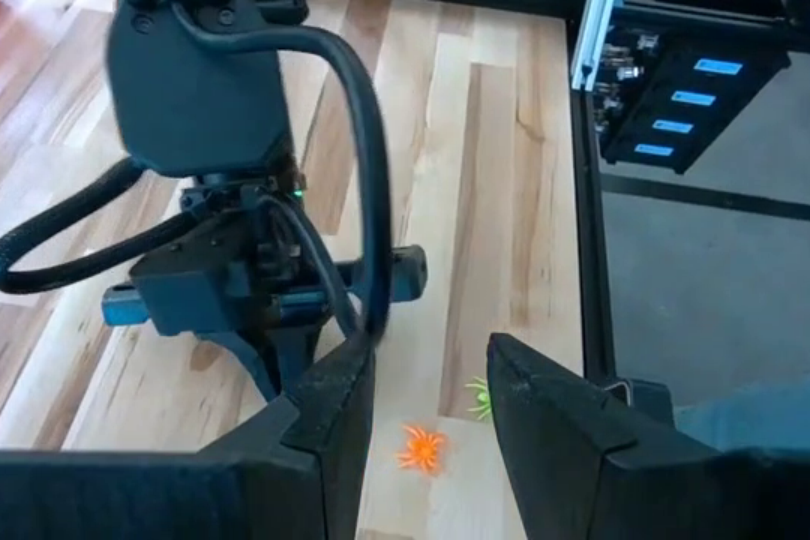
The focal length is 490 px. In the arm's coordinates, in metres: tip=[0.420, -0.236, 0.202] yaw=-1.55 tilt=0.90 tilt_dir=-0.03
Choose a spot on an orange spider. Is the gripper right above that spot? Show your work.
Orange spider: at (420, 456)
Going straight down, the gripper lands at: (387, 488)
Offset right in the picture ≈ 0.019 m
Offset up in the picture ≈ 0.018 m
Picture right, in the arm's axes = (cos(yaw), sin(yaw)) = (cos(-1.55), sin(-1.55)) = (0.021, -1.000)
Picture up, in the arm's axes = (-sin(yaw), cos(yaw)) = (1.000, 0.021)
Move = offset right × picture right + offset up × picture up = 0.019 × (0.021, -1.000) + 0.018 × (1.000, 0.021) = (0.018, -0.019) m
Goal = tip + move = (0.420, -0.236) + (0.018, -0.019) = (0.438, -0.255) m
Length of the move = √(0.018² + (-0.019)²) = 0.026 m
Lined up (within 0.02 m)? 0.026 ≥ 0.02, so no
